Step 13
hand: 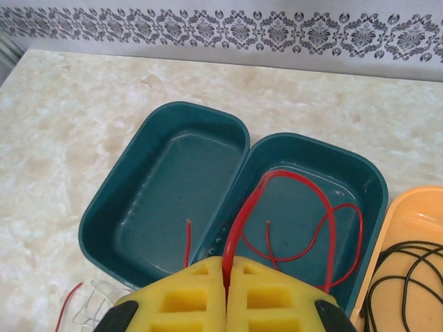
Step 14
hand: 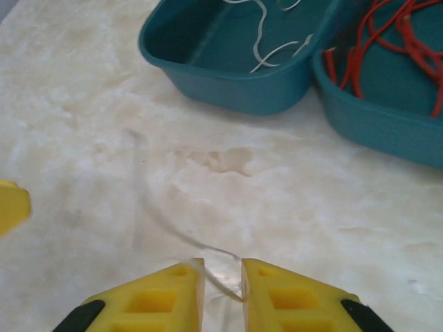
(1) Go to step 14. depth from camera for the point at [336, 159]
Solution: Approx. 216mm.
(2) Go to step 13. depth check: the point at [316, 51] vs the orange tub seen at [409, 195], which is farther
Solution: The point at [316, 51].
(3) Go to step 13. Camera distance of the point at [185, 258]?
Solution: Approx. 363mm.
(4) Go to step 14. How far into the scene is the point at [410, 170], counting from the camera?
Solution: Approx. 197mm.
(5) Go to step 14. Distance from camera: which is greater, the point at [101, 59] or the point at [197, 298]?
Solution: The point at [101, 59].
